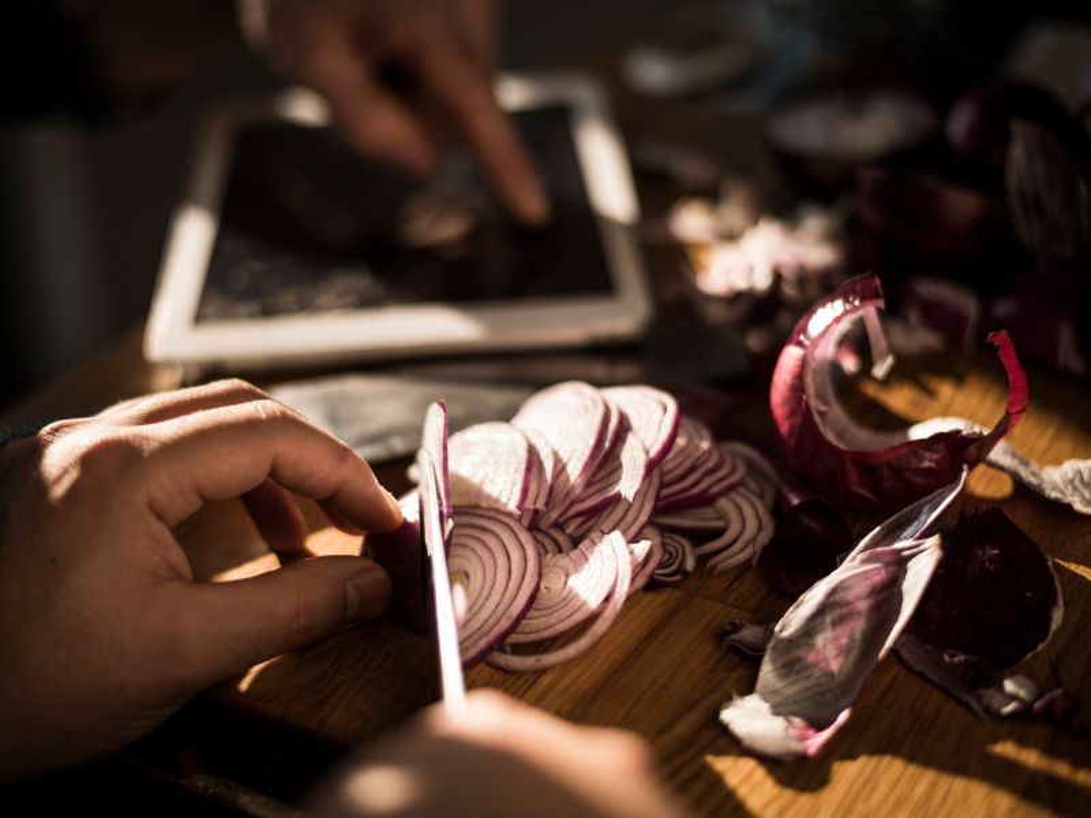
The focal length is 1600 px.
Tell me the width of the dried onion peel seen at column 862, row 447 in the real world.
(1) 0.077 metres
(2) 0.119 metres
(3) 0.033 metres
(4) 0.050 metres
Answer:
(1)
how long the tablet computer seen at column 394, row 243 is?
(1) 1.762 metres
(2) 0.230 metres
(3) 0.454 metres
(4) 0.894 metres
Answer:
(2)
